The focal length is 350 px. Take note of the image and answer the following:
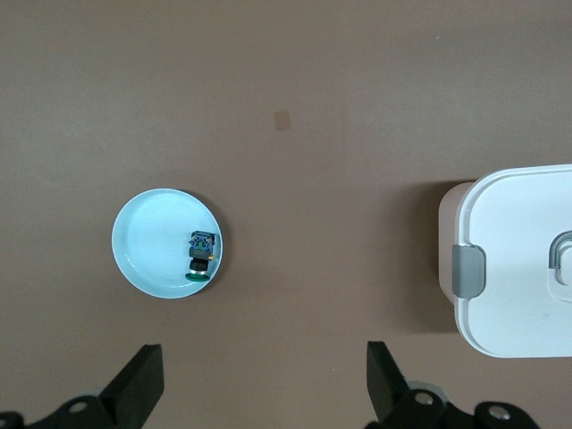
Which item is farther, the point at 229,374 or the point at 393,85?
the point at 229,374

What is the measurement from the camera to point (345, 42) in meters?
0.527

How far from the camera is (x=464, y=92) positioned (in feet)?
1.735

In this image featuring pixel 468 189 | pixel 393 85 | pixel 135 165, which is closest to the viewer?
pixel 468 189

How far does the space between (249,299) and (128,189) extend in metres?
0.274

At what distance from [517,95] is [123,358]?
78.7cm

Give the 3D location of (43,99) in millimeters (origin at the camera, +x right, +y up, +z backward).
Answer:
(-400, 194, -559)

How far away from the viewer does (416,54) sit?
0.525 metres

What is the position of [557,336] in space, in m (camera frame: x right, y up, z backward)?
(0.334, -0.147, -0.427)

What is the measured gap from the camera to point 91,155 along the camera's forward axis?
0.569 m

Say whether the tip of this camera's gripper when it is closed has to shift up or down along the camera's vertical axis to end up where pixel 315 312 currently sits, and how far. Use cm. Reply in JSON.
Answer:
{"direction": "down", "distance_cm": 9.7}

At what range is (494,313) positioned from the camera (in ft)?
1.393

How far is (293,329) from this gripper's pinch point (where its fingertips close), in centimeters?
44.9

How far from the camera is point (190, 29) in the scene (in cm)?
53.4

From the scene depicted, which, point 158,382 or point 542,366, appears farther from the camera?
point 542,366

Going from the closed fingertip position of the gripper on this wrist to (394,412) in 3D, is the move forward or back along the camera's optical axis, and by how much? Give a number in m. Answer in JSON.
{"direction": "back", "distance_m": 0.065}

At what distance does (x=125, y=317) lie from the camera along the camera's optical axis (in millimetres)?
605

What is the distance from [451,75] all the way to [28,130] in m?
0.686

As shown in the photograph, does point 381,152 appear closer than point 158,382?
No

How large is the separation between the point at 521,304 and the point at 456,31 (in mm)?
400

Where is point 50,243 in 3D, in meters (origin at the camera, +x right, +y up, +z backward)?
(-0.411, -0.043, -0.593)

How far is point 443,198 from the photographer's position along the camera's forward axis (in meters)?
0.538

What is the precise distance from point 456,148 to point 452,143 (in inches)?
0.40

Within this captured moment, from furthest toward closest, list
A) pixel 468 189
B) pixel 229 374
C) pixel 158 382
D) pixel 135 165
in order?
pixel 229 374 → pixel 135 165 → pixel 468 189 → pixel 158 382

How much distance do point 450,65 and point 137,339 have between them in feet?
2.258

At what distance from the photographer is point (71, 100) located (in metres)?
0.558

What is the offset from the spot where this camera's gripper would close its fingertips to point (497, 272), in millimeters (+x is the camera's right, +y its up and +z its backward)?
(264, -3, -254)
